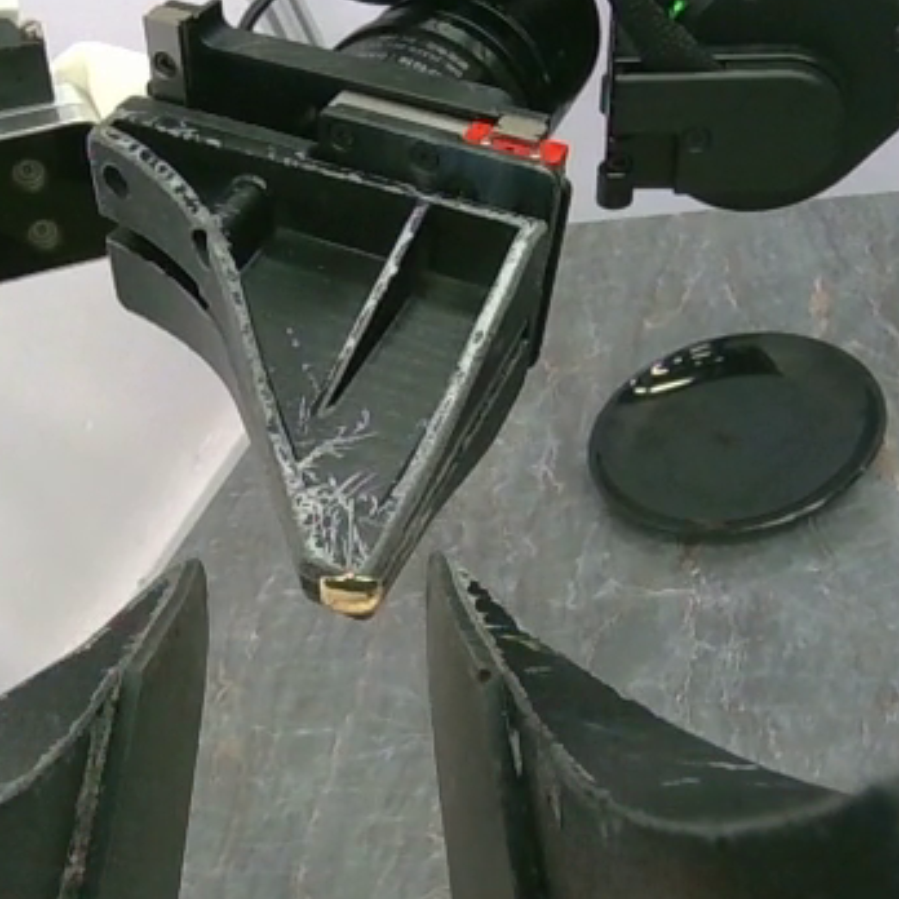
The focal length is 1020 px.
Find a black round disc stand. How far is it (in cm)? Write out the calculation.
Location: (740, 437)
Opposite edges: (608, 501), (869, 371)
Size in pixels = sqrt((869 - 608)**2 + (501 - 371)**2) = 292 px
True size ~ 14.9 cm
Distance from the camera = focal length * true size / size in pixels = 1020 * 14.9 / 292 = 52.0 cm
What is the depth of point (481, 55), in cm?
23.8
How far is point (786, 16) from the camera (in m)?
0.231
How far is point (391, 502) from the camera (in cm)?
16.8
